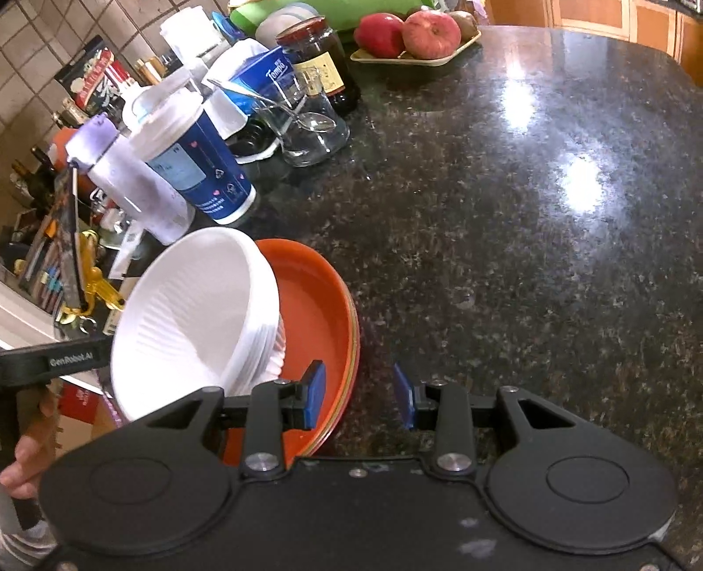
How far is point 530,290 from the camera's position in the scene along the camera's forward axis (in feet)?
0.65

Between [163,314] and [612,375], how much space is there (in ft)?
0.98

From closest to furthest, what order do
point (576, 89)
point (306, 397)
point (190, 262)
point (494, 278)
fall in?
point (306, 397) < point (190, 262) < point (494, 278) < point (576, 89)

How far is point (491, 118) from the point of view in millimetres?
289

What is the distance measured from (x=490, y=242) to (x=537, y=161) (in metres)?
0.10

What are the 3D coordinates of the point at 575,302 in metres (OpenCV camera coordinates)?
(0.139, 0.008, 0.181)

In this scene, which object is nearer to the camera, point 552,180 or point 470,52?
point 552,180

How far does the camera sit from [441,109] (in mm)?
321

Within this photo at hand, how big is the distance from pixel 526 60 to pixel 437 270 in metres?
0.37

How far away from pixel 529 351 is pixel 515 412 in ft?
0.41

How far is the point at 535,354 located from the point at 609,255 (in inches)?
3.78

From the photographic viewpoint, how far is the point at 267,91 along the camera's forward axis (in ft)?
1.02

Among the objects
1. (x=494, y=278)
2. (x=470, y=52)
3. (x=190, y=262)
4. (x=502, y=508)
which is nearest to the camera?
(x=502, y=508)

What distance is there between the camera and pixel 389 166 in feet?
0.98

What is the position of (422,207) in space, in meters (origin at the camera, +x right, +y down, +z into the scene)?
(0.051, -0.068, 0.262)

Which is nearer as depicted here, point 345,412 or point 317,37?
point 345,412

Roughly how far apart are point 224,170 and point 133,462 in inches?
12.22

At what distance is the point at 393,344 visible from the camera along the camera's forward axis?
214mm

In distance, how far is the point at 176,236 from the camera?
1.209 ft

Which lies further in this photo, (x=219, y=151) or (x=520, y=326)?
(x=219, y=151)

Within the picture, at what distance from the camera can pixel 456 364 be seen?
0.632ft

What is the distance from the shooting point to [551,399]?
0.16 meters

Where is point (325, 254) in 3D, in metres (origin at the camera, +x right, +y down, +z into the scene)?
(-0.030, -0.030, 0.273)
